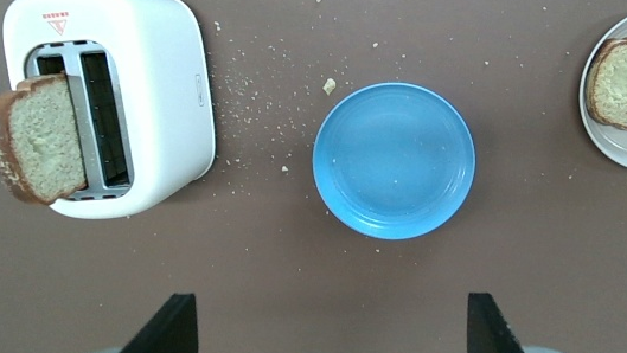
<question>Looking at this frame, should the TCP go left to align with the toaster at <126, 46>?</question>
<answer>Yes.</answer>
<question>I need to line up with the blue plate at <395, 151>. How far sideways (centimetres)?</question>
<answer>Right: 5.0 cm.</answer>
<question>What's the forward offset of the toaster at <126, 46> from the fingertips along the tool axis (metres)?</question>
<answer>Approximately 0.259 m.</answer>
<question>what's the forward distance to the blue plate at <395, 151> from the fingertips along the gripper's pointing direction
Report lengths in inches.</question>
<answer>Approximately 16.4 in.</answer>
